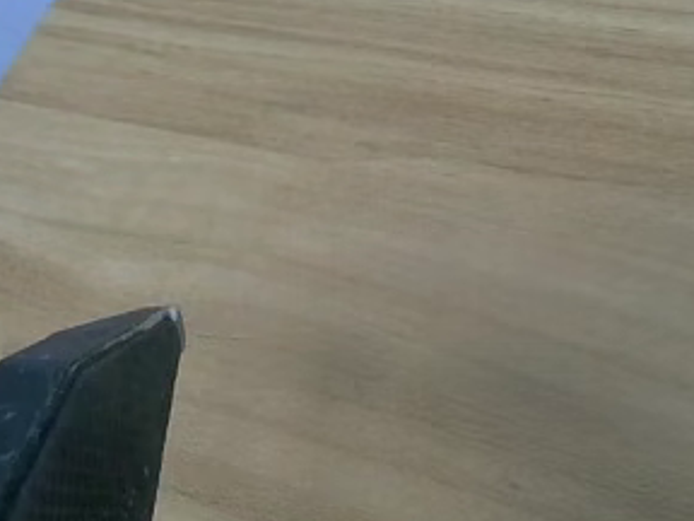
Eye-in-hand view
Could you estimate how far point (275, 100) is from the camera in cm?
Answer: Roughly 21.0 cm
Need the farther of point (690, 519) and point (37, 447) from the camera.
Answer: Point (690, 519)
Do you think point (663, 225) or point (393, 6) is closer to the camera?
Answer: Point (663, 225)
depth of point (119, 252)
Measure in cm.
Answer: Roughly 19.9 cm
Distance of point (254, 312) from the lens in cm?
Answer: Roughly 18.1 cm
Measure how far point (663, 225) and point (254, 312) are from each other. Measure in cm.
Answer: Roughly 7.6 cm
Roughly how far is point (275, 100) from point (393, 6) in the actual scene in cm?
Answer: Roughly 3.5 cm
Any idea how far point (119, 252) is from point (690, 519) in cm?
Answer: Roughly 12.2 cm
